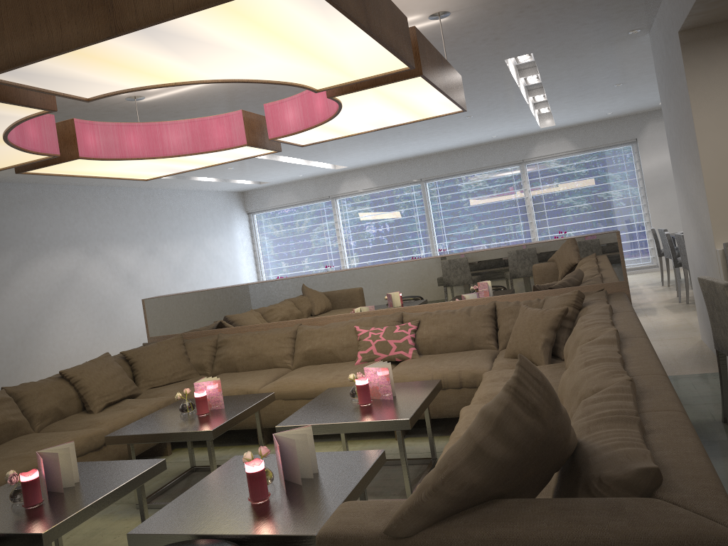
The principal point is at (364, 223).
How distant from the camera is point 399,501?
1393 mm

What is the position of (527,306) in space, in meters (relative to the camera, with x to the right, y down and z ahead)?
(0.97, 0.49, 3.73)

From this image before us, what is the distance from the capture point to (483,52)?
4.87m

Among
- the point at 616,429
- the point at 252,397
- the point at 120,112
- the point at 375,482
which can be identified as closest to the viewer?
the point at 616,429

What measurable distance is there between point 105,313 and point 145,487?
5.22 m

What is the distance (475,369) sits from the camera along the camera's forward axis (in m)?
3.54

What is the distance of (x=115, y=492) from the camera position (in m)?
2.42

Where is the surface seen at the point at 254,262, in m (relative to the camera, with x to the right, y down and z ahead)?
(-2.14, 0.76, 12.24)

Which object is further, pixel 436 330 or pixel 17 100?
pixel 436 330

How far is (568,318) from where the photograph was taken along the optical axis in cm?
352

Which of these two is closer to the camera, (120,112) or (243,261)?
(120,112)

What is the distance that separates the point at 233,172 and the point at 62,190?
92.4 inches

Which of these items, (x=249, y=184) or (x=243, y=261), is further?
(x=243, y=261)

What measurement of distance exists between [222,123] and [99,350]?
5439mm

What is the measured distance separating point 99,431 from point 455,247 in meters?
8.19

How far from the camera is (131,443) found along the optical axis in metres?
3.21

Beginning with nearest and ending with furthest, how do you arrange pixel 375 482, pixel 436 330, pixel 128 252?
pixel 375 482
pixel 436 330
pixel 128 252

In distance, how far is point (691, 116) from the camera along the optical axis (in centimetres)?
393

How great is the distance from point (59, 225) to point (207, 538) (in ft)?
22.6

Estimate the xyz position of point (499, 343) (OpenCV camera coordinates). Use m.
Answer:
(0.86, 0.76, 3.99)

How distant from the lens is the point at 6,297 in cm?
699

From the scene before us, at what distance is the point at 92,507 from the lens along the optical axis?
2300 mm

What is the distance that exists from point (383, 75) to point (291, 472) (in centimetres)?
163
